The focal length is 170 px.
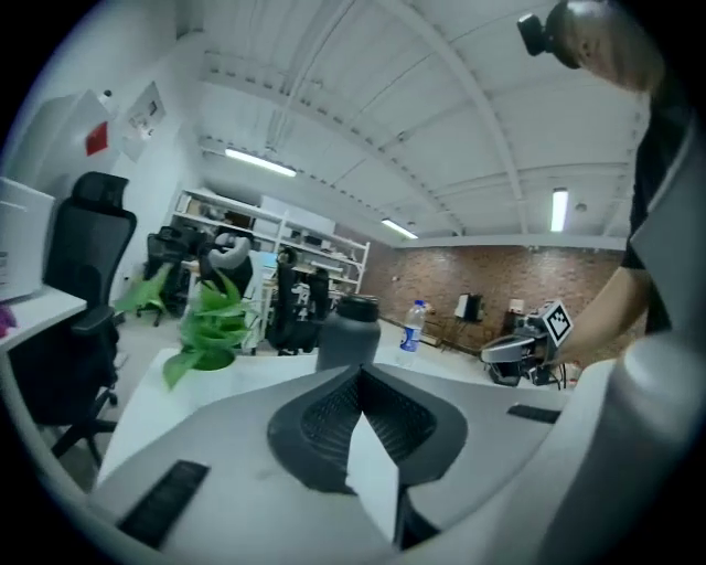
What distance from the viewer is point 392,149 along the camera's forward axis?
6.122ft

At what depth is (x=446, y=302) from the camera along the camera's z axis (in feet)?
11.978

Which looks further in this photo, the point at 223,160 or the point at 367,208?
the point at 367,208

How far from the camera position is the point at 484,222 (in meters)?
2.889

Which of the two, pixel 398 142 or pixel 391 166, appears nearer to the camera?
pixel 398 142

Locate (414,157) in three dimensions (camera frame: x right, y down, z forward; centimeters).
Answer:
(81.3, -168.5, 190.5)

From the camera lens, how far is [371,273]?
5.292 metres

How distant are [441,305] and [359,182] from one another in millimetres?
3256

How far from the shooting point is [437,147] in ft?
5.248

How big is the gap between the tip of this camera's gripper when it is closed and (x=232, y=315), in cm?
20.7

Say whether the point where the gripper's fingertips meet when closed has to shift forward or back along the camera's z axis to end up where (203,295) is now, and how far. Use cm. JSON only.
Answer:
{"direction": "forward", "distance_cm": 6.8}

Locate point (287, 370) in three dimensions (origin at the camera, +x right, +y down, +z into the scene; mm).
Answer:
(-163, 218, 357)

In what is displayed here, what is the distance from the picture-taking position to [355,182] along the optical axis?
111.88 inches

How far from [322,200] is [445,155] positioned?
2.755m

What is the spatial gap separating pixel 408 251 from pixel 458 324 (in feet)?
8.175

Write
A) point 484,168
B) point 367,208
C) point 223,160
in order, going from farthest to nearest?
point 367,208, point 223,160, point 484,168

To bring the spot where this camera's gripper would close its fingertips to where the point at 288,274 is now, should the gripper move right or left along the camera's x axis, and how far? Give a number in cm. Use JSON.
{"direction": "left", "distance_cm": 52.0}

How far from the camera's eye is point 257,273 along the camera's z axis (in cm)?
115.7

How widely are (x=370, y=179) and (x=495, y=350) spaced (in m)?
3.077

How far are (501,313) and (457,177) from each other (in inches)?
109.91

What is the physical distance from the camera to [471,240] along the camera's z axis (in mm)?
3515

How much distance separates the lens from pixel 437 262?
409.7cm

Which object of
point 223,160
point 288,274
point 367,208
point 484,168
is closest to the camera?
point 288,274

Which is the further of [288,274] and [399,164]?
[399,164]

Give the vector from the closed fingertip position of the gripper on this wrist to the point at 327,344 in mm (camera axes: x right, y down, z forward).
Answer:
(-65, 81, 218)

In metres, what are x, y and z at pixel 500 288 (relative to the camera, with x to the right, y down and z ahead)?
(3.117, 0.185, 2.899)

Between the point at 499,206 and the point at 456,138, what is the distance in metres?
1.650
